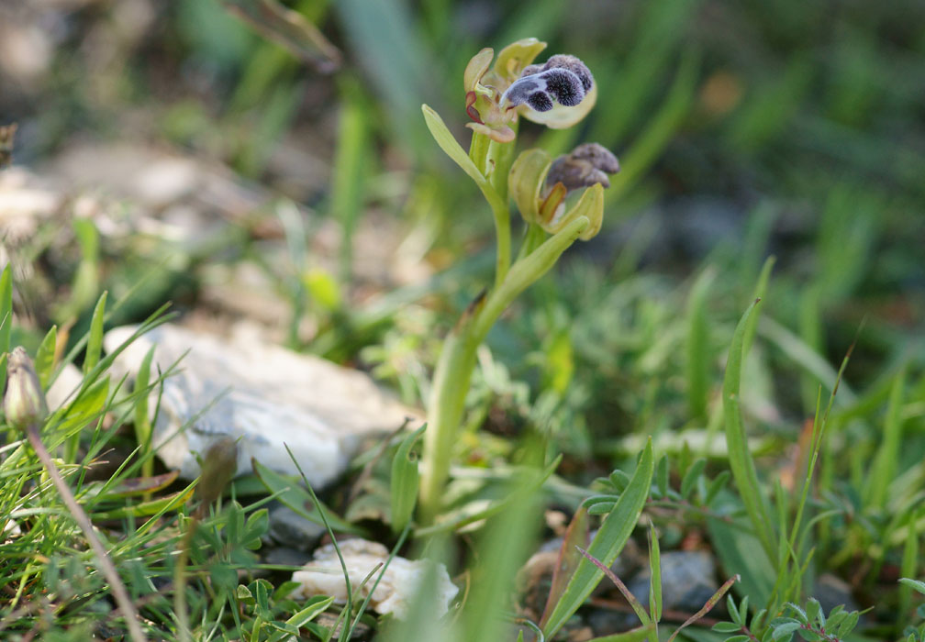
The estimated width of the orchid plant is 37 mm.
The depth of the green leaf at x=741, y=441 is 198 mm.
Judging from the image, the orchid plant is about 90 mm long.
The distance from the orchid plant at x=531, y=197 to the white stone at x=256, y=402 is 73 mm.
